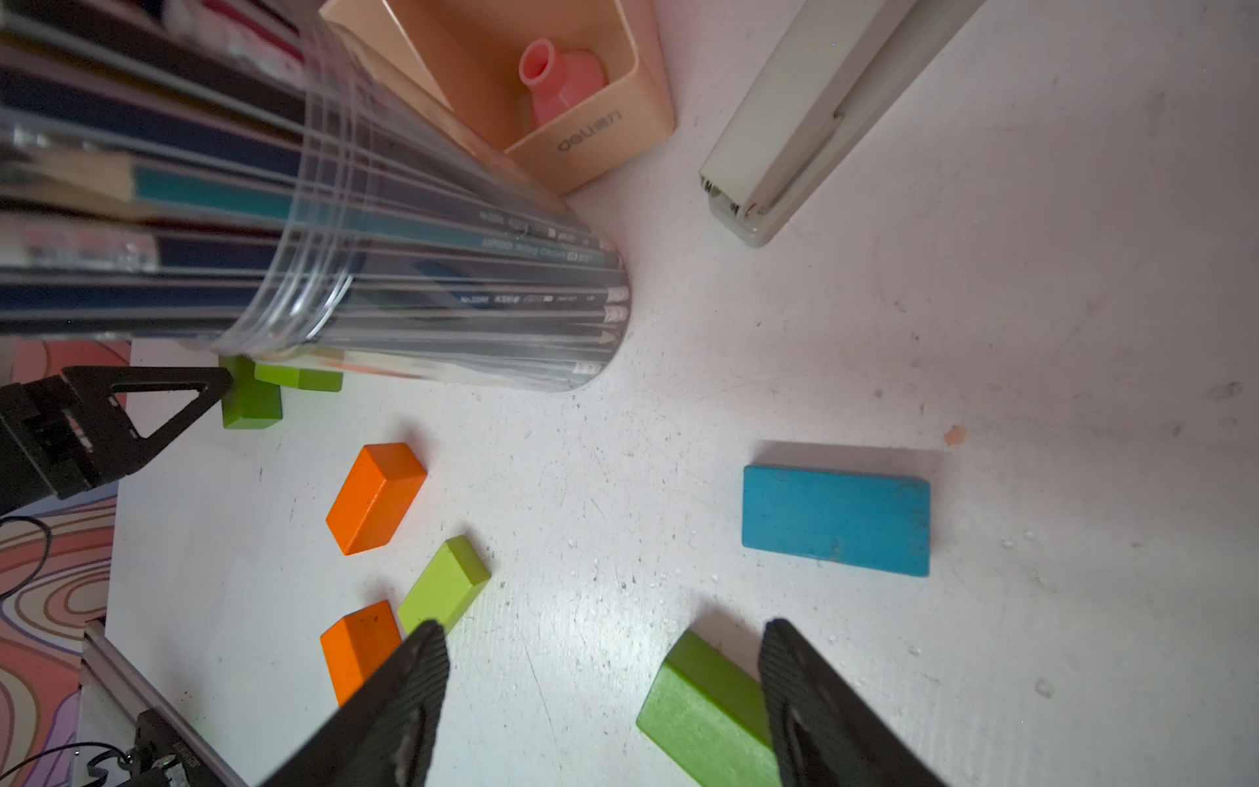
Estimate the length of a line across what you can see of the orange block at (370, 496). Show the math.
Physical span ≈ 3.9 cm
Opposite edges: (345, 482), (403, 515)
Apparent span = √((403 - 345)² + (515 - 482)²) = 67 px
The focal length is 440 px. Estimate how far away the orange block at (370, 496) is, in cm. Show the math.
Distance from the camera = focal length · physical span / apparent span = 440 · 3.9 / 67 = 25.6 cm
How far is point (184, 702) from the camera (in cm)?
41.6
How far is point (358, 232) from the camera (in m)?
0.103
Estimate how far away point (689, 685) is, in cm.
16.6
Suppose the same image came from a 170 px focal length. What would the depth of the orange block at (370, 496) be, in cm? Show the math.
Distance from the camera = focal length · physical span / apparent span = 170 · 3.9 / 67 = 9.9 cm
